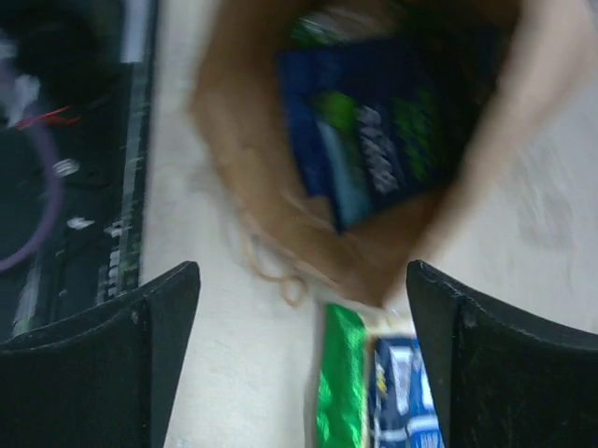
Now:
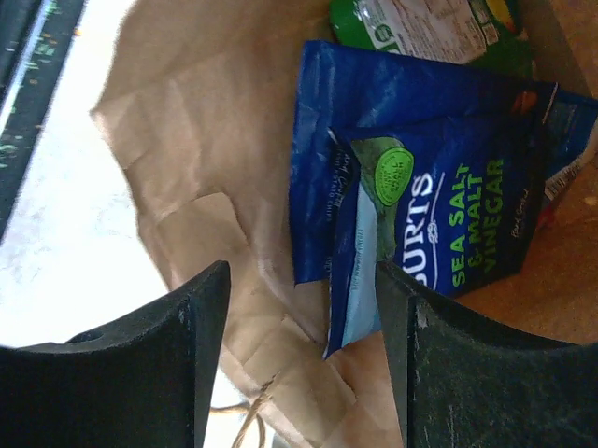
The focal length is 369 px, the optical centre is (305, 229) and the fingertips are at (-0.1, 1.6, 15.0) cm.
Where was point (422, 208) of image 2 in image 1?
[377, 132]
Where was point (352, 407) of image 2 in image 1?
[357, 262]
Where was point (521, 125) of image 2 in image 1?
[436, 62]
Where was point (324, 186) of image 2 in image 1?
[315, 136]
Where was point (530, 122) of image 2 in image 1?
[443, 58]
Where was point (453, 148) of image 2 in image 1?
[384, 88]
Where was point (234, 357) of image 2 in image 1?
[279, 241]
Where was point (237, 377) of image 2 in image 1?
[282, 251]
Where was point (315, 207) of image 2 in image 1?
[309, 149]
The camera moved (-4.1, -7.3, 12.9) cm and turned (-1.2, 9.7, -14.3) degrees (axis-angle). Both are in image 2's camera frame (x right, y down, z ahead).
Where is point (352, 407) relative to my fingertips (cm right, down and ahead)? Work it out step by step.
In image 1: (357, 262)
Lens distortion: small
Corrected for the turn = (357, 262) rotated by (1.2, -9.7, 14.3) degrees = (286, 258)
Parallax in y = 258 - 407 = -149 px
Pixels from centre = 258 - 229 = 29 px
Depth = (focal length * move down - pixels from centre * move ahead) / parallax = (369 * (-7.3) - 29 * 12.9) / (-149) = (-2693.7 - 374.1) / (-149) = -3067.8 / (-149) = 20.6 cm
Right of the camera = (x - centre x) * depth / focal length = (352 - 305) * 20.6 / 369 = 2.6 cm
Down from the camera = (y - centre y) * depth / focal length = (407 - 229) * 20.6 / 369 = 9.9 cm
From the fingertips = (right, down, depth) - fingertips = (2.6, 9.9, 20.6) - (-0.1, 1.6, 15.0) = (2.7, 8.3, 5.6) cm
Is that point where the fingertips would close? no
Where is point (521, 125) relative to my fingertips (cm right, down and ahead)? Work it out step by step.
In image 1: (436, 62)
Lens distortion: small
Corrected for the turn = (436, 62) rotated by (1.2, -9.7, 14.3) degrees = (406, 90)
Parallax in x = 406 - 521 = -115 px
Pixels from centre = 406 - 305 = 101 px
Depth = (focal length * move right - pixels from centre * move ahead) / parallax = (369 * (-4.1) - 101 * 12.9) / (-115) = (-1512.9 - 1302.9) / (-115) = -2815.8 / (-115) = 24.5 cm
Right of the camera ≈ 14.7 cm
Down from the camera ≈ -7.0 cm
From the fingertips = (right, down, depth) - fingertips = (14.7, -7.0, 24.5) - (-0.1, 1.6, 15.0) = (14.8, -8.6, 9.5) cm
Is that point where the fingertips would close? no
